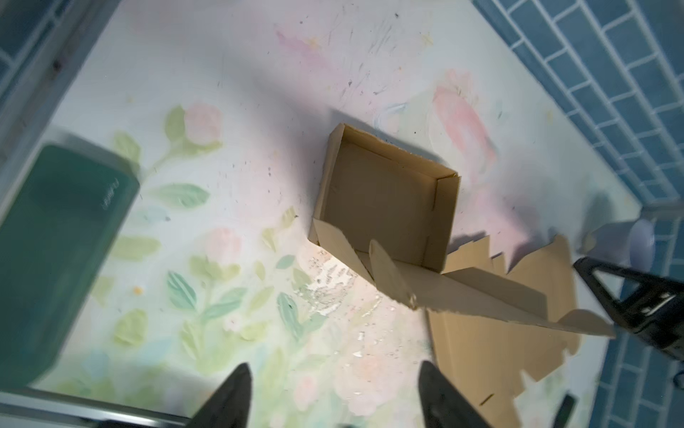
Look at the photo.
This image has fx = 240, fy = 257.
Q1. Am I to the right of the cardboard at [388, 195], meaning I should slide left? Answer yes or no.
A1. No

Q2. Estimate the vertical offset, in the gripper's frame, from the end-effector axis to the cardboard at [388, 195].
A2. 0.029 meters down

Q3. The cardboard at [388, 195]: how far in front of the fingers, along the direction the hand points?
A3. 0.291 meters

